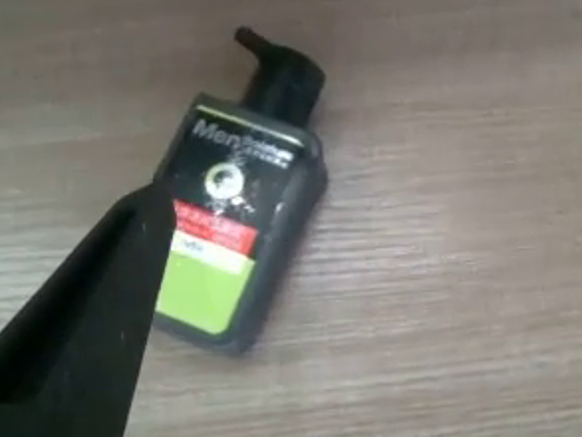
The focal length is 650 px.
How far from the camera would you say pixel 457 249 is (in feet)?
1.017

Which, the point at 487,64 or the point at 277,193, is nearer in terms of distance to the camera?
the point at 277,193

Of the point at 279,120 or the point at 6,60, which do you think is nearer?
the point at 279,120

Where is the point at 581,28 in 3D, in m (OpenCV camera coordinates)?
(0.161, -0.105, 0.341)

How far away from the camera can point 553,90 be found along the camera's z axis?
330 millimetres

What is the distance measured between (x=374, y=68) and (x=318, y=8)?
1.88 inches

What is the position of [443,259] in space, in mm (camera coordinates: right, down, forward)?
(75, 20, 309)

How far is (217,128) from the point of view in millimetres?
279

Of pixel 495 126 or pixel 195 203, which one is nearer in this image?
pixel 195 203

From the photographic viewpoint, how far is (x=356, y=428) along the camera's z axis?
11.39 inches

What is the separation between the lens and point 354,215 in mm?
320

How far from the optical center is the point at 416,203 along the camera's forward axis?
0.319 meters

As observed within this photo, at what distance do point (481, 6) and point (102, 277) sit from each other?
0.313m

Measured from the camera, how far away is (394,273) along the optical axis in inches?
12.18

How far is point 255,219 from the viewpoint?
266mm

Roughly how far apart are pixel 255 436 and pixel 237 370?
0.030 meters

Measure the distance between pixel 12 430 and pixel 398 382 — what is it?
0.238m

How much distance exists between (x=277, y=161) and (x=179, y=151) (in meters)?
0.041

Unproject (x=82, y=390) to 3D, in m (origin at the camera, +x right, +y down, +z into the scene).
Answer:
(-0.028, 0.023, 0.091)

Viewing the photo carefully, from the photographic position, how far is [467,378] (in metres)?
0.293

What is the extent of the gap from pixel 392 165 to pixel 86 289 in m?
0.245
